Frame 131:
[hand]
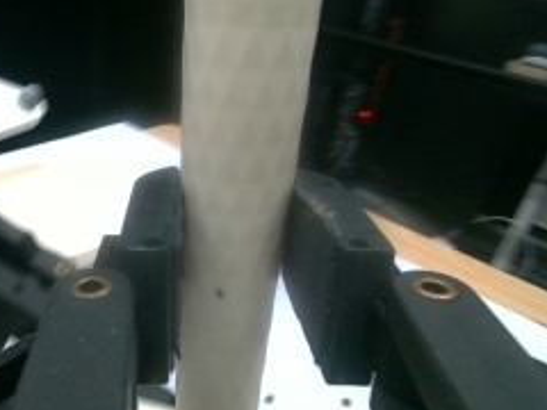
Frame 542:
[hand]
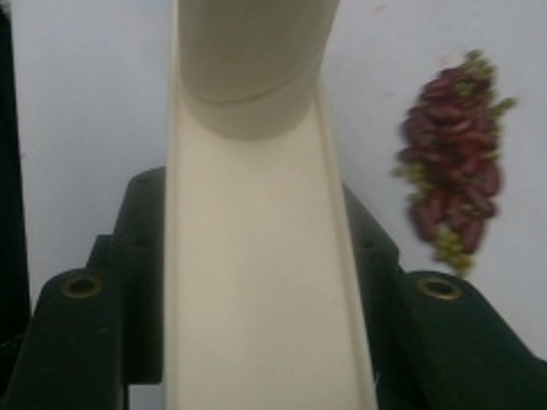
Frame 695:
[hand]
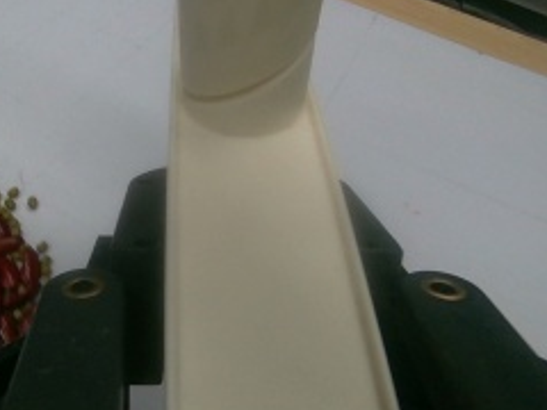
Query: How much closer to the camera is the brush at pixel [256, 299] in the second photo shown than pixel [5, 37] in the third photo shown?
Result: 7.8 inches
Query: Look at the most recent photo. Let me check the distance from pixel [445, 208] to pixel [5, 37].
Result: About 10.6 inches
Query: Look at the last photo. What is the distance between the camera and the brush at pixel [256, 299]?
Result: About 3.0 inches
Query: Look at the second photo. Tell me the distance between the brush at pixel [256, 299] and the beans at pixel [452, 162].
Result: About 6.1 inches
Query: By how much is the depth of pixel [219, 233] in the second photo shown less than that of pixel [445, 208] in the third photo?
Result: 7.7 inches
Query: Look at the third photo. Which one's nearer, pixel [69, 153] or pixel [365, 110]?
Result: Pixel [69, 153]
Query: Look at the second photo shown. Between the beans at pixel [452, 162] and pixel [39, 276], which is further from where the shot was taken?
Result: The beans at pixel [452, 162]
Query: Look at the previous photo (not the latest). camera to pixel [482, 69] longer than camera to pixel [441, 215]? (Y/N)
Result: Y
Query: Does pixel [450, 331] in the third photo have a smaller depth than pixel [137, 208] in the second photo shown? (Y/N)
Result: Y
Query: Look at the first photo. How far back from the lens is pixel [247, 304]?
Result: About 3.9 inches
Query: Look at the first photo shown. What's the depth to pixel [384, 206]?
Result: About 77.2 inches
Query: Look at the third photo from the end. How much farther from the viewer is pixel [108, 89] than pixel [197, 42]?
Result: About 43.5 inches
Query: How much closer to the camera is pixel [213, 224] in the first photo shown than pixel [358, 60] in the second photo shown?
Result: 5.8 inches
